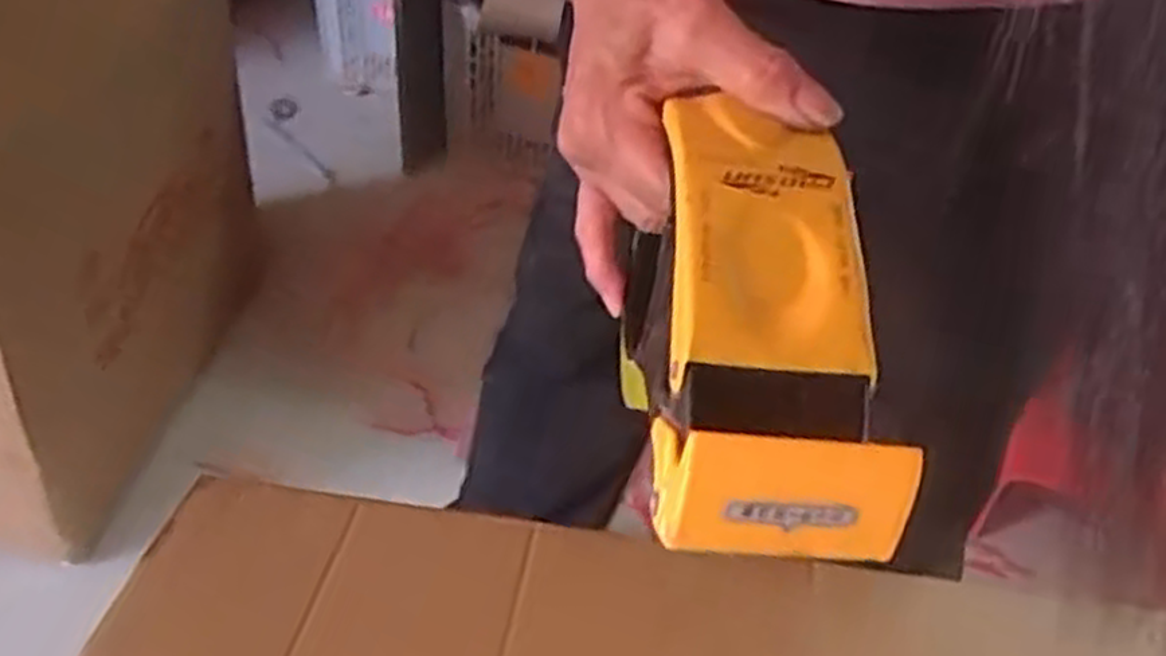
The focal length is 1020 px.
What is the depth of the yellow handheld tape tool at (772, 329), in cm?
31.4
